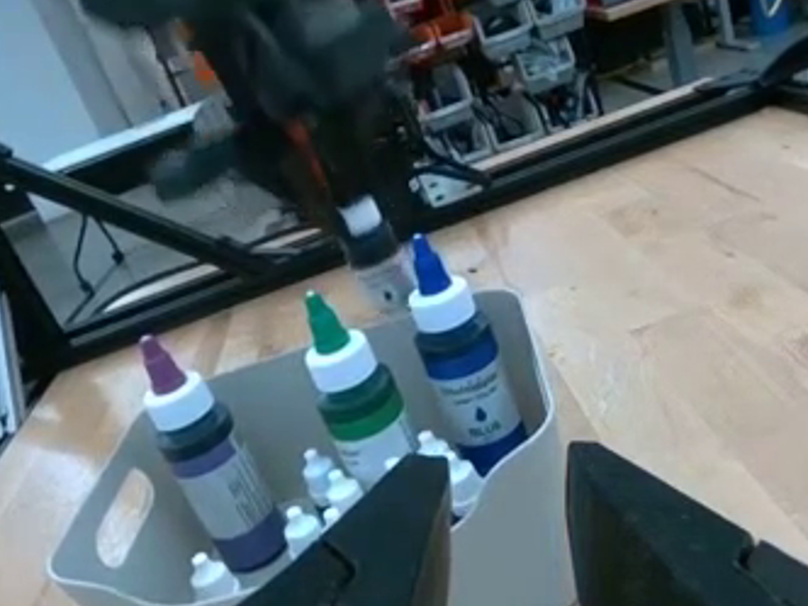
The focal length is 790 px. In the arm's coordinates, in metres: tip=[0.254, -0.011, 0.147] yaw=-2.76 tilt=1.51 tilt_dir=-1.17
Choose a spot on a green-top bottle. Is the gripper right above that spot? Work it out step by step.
Green-top bottle: at (356, 393)
Spot straight below the gripper: below the image
Error right in the image ≈ -0.071 m
Error up in the image ≈ 0.199 m
Image right, in the arm's axes = (cos(yaw), sin(yaw)) = (cos(-2.76), sin(-2.76)) = (-0.928, -0.372)
Image up, in the arm's axes = (-sin(yaw), cos(yaw)) = (0.372, -0.928)
Move = error right × image right + error up × image up = -0.071 × (-0.928, -0.372) + 0.199 × (0.372, -0.928) = (0.140, -0.158) m
Goal = tip + move = (0.254, -0.011) + (0.140, -0.158) = (0.394, -0.169) m
Length of the move = √(0.140² + (-0.158)²) = 0.211 m
Lined up (within 0.02 m)? 0.211 ≥ 0.02, so no
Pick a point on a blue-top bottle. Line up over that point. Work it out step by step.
Blue-top bottle: at (463, 371)
Spot straight below the gripper: below the image
Error right in the image ≈ -0.028 m
Error up in the image ≈ 0.214 m
Image right, in the arm's axes = (cos(yaw), sin(yaw)) = (cos(-2.76), sin(-2.76)) = (-0.928, -0.372)
Image up, in the arm's axes = (-sin(yaw), cos(yaw)) = (0.372, -0.928)
Move = error right × image right + error up × image up = -0.028 × (-0.928, -0.372) + 0.214 × (0.372, -0.928) = (0.106, -0.188) m
Goal = tip + move = (0.254, -0.011) + (0.106, -0.188) = (0.360, -0.199) m
Length of the move = √(0.106² + (-0.188)²) = 0.216 m
Lined up to begin with (within 0.02 m)? 0.216 ≥ 0.02, so no
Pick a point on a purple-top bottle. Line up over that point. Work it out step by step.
Purple-top bottle: at (195, 456)
Spot straight below the gripper: below the image
Error right in the image ≈ -0.149 m
Error up in the image ≈ 0.196 m
Image right, in the arm's axes = (cos(yaw), sin(yaw)) = (cos(-2.76), sin(-2.76)) = (-0.928, -0.372)
Image up, in the arm's axes = (-sin(yaw), cos(yaw)) = (0.372, -0.928)
Move = error right × image right + error up × image up = -0.149 × (-0.928, -0.372) + 0.196 × (0.372, -0.928) = (0.211, -0.126) m
Goal = tip + move = (0.254, -0.011) + (0.211, -0.126) = (0.465, -0.137) m
Length of the move = √(0.211² + (-0.126)²) = 0.246 m
Lined up to begin with (within 0.02 m)? 0.246 ≥ 0.02, so no
